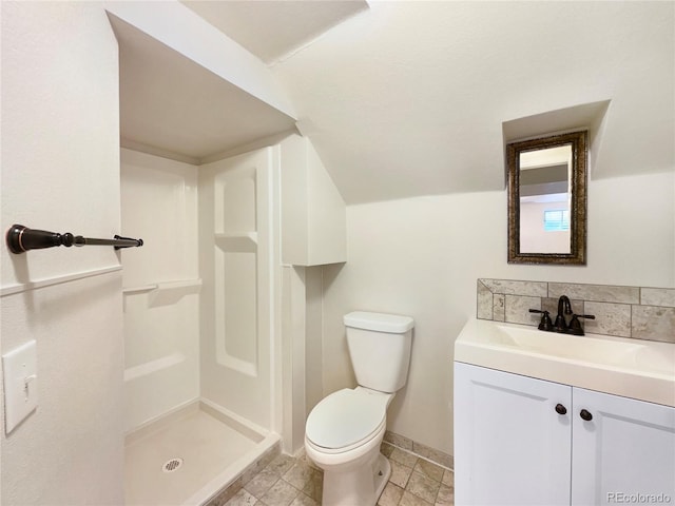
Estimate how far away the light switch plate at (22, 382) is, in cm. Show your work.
Edge pixels: (34, 340), (6, 435)
Real size: about 17.0 cm
Size in pixels = sqrt((34 - 6)^2 + (435 - 340)^2) = 99 px
Focal length: about 270 px
Depth = focal length * real size / size in pixels = 270 * 17.0 / 99 = 46.4 cm
